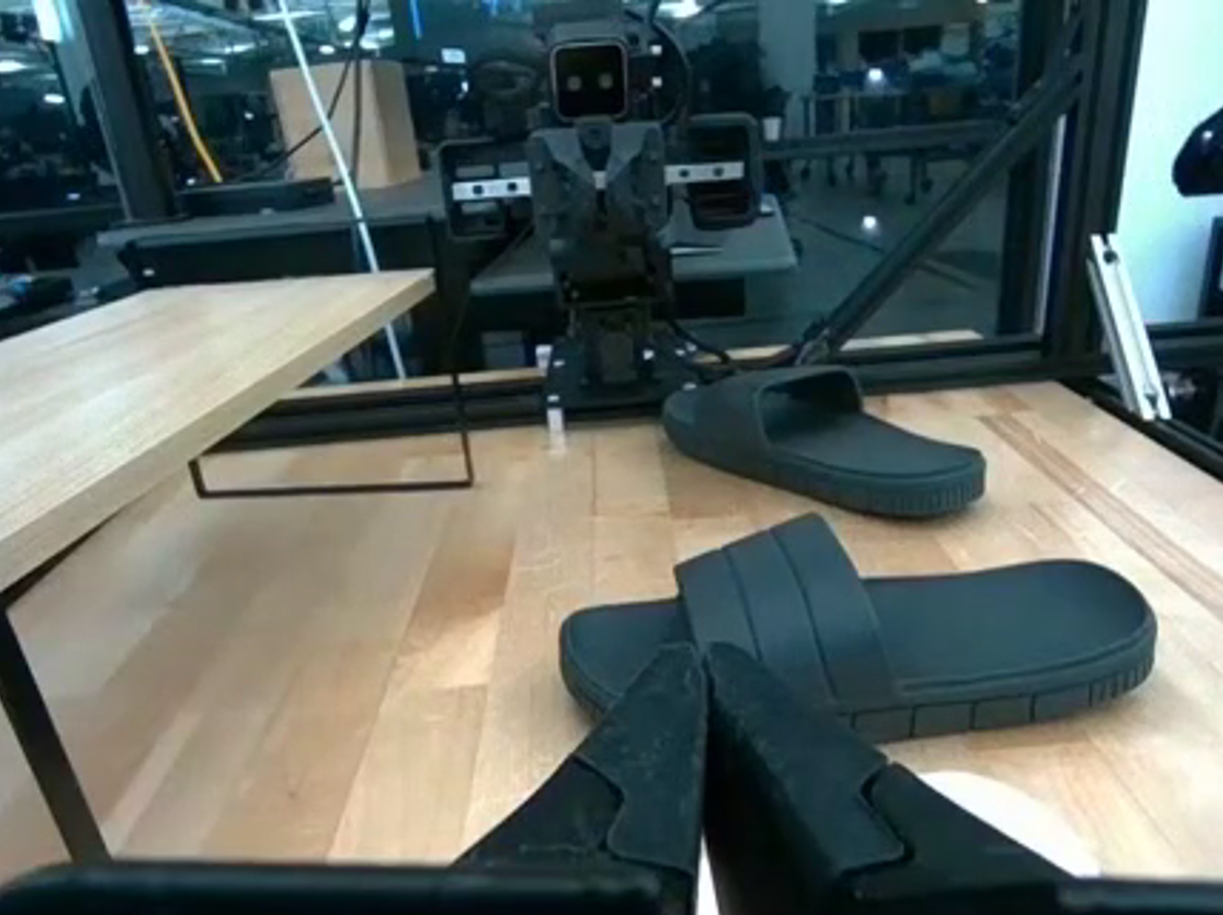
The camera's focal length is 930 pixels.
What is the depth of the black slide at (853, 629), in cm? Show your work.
Physical span ≈ 21.8 cm
Edges: (611, 604), (1153, 660)
Apparent span = √((1153 - 611)² + (660 - 604)²) = 545 px
Distance from the camera = focal length · physical span / apparent span = 930 · 21.8 / 545 = 37.2 cm
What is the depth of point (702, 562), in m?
0.394
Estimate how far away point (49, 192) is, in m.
2.763
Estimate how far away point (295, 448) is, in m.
0.734
